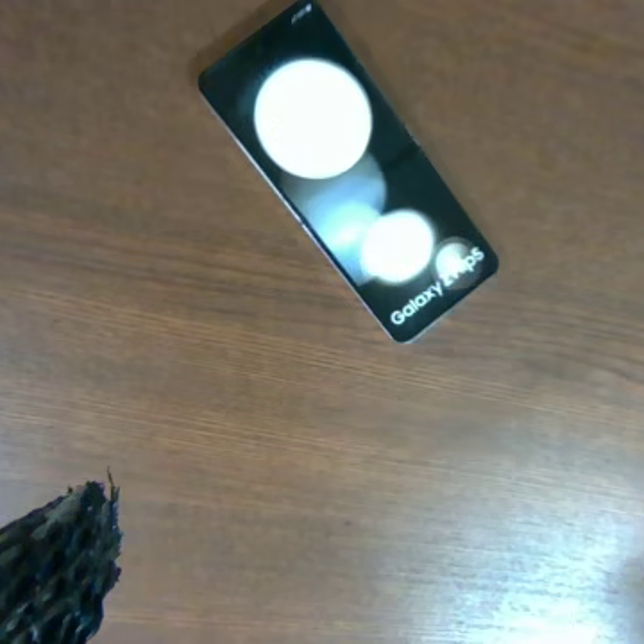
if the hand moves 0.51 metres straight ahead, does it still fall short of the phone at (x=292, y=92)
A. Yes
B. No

B

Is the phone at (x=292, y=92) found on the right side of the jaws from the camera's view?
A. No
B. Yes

A

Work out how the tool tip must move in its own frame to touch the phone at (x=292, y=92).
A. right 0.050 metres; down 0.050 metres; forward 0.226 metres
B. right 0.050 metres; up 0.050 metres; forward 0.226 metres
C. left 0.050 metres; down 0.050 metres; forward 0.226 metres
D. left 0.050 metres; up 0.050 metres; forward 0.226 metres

D

